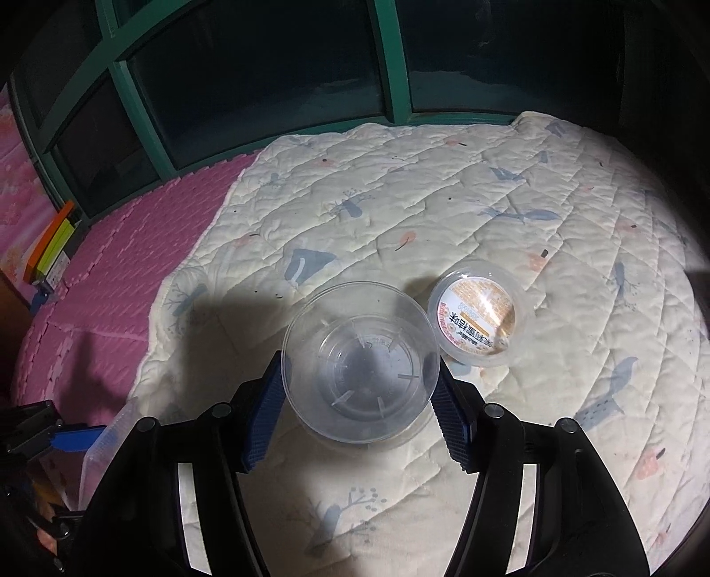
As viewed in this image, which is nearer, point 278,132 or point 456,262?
point 456,262

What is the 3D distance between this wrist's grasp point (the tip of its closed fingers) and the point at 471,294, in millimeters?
89

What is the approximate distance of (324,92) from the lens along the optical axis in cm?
45.0

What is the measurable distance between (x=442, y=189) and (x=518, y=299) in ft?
0.60

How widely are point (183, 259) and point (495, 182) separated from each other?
0.41m

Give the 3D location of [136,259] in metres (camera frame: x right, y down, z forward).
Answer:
(-0.369, -0.045, 0.345)

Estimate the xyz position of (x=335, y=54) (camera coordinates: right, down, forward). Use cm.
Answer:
(-4.2, -44.3, 38.0)

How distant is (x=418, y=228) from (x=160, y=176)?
703 millimetres

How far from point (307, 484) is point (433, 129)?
52.1cm

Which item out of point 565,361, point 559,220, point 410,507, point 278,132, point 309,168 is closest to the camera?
point 410,507

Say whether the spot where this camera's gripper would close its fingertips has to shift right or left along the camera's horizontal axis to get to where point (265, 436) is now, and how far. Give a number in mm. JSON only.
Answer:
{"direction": "left", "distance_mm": 33}

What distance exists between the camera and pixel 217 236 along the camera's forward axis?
30.6 centimetres

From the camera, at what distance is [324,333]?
11.5 centimetres

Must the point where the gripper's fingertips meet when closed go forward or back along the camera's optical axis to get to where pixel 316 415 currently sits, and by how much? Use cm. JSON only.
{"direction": "back", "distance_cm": 2.7}

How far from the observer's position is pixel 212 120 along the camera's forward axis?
484mm

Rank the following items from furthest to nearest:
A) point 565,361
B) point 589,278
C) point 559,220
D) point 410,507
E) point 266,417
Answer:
point 559,220 → point 589,278 → point 565,361 → point 410,507 → point 266,417

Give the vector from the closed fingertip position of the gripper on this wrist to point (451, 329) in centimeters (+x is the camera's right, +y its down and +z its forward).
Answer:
(5.5, -1.1, 2.7)

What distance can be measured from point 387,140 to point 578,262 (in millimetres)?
344

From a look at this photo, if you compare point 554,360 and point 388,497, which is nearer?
point 388,497

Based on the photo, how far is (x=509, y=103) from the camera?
411 millimetres

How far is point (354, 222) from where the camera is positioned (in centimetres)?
28.2

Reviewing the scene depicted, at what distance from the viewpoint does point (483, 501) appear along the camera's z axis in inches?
1.61

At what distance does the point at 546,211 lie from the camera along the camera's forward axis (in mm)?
246

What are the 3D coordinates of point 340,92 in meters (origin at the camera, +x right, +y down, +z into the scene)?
(-0.034, -0.391, 0.448)

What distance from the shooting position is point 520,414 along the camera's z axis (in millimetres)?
138

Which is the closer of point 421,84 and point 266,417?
point 266,417
